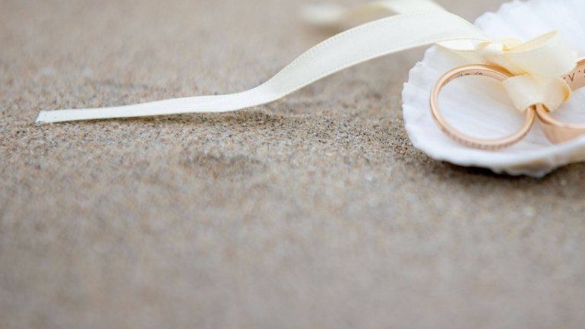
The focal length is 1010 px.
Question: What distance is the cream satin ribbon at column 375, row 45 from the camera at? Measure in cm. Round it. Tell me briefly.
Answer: The cream satin ribbon at column 375, row 45 lies at roughly 20 centimeters from the camera.

